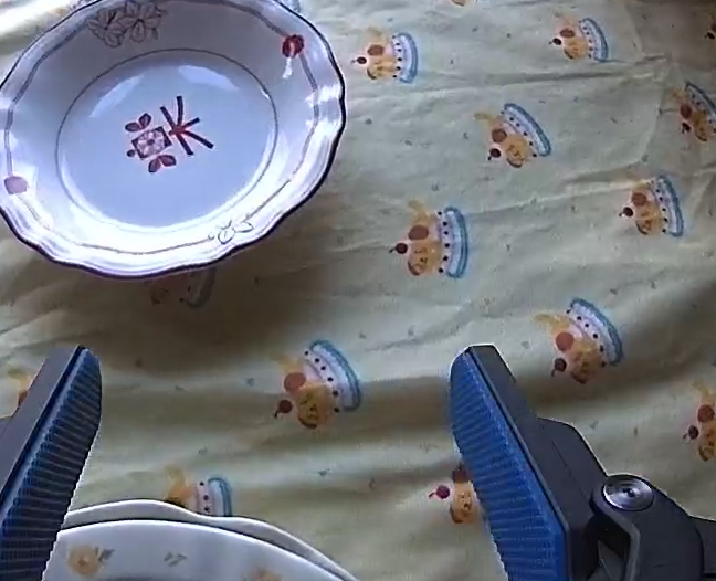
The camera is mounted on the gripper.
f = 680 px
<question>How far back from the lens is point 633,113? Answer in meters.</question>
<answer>0.346 meters</answer>
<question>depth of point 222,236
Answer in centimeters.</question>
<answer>27.8 centimeters</answer>
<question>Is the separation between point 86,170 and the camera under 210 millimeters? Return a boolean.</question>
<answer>False</answer>
